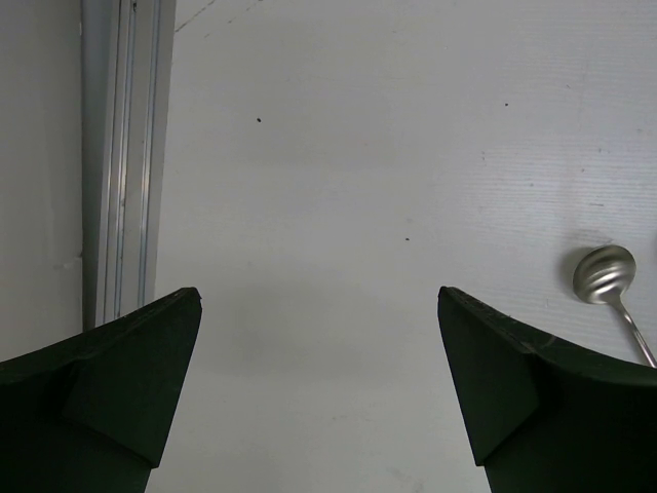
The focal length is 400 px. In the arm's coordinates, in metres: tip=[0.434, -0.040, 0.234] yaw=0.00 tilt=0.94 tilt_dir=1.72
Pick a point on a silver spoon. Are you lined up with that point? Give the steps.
Silver spoon: pixel (604, 275)
Going straight down, the gripper lands at: (374, 277)
Error right in the image ≈ 0.179 m
Error up in the image ≈ 0.001 m
Image right, in the arm's axes = (cos(yaw), sin(yaw)) = (cos(0.00), sin(0.00)) = (1.000, 0.000)
Image up, in the arm's axes = (-sin(yaw), cos(yaw)) = (0.000, 1.000)
Move = error right * image right + error up * image up = 0.179 * (1.000, 0.000) + 0.001 * (0.000, 1.000) = (0.179, 0.001) m
New position = tip + move = (0.434, -0.040) + (0.179, 0.001) = (0.613, -0.039) m
Distance to move = sqrt(0.179^2 + 0.001^2) = 0.179 m
Lined up (within 0.02 m)? 0.179 >= 0.02, so no
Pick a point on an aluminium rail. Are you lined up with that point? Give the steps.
Aluminium rail: pixel (118, 164)
Going straight down, the gripper lands at: (374, 277)
Error right in the image ≈ -0.281 m
Error up in the image ≈ 0.125 m
Image right, in the arm's axes = (cos(yaw), sin(yaw)) = (cos(0.00), sin(0.00)) = (1.000, 0.000)
Image up, in the arm's axes = (-sin(yaw), cos(yaw)) = (0.000, 1.000)
Move = error right * image right + error up * image up = -0.281 * (1.000, 0.000) + 0.125 * (0.000, 1.000) = (-0.281, 0.125) m
New position = tip + move = (0.434, -0.040) + (-0.281, 0.125) = (0.153, 0.085) m
Distance to move = sqrt((-0.281)^2 + 0.125^2) = 0.308 m
Lined up (within 0.02 m)? 0.308 >= 0.02, so no
